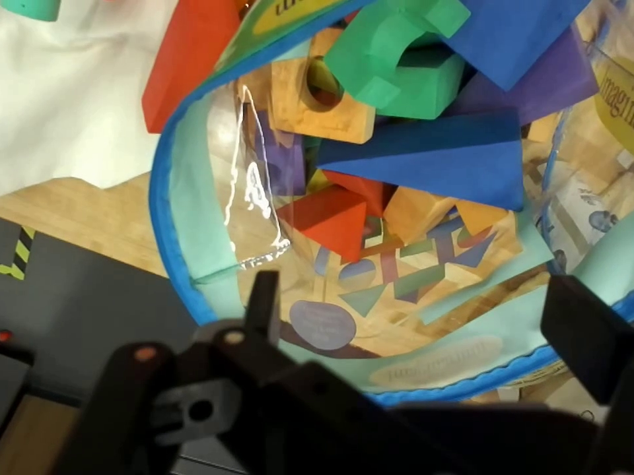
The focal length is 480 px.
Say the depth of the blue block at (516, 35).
0.305 m
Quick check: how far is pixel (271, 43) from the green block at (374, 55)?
0.118 m
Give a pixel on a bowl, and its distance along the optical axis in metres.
I don't see a bowl.
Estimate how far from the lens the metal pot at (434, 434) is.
I can't tell, because I don't see any metal pot.
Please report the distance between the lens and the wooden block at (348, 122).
0.341 m
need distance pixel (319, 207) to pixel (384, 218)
0.070 m
